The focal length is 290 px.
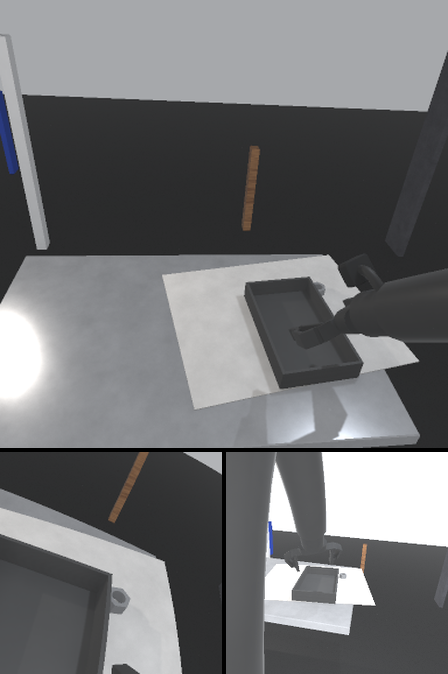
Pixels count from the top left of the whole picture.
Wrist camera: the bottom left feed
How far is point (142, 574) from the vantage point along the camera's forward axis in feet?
1.552

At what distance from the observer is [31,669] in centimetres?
27.3

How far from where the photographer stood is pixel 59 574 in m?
0.372

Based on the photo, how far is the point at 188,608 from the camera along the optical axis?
5.158 feet

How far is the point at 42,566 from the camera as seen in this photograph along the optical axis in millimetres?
364

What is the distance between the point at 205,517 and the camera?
2653 millimetres

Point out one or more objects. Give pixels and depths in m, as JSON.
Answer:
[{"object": "nut", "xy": [121, 598], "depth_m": 0.399}, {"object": "tray", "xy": [20, 664], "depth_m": 0.272}]

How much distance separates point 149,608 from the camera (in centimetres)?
42.3

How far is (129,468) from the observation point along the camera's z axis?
2.714m
